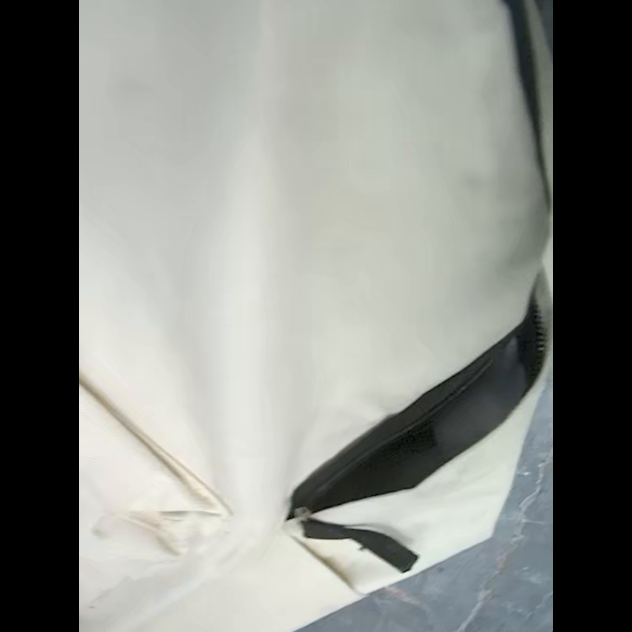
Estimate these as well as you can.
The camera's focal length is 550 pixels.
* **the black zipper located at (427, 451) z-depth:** 0.185 m
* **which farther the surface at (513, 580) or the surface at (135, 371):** the surface at (513, 580)
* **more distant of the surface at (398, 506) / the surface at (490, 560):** the surface at (490, 560)
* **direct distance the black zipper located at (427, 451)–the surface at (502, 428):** 0.027 m
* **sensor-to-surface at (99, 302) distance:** 0.173 m
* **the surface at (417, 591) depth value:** 0.268 m
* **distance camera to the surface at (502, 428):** 0.168 m
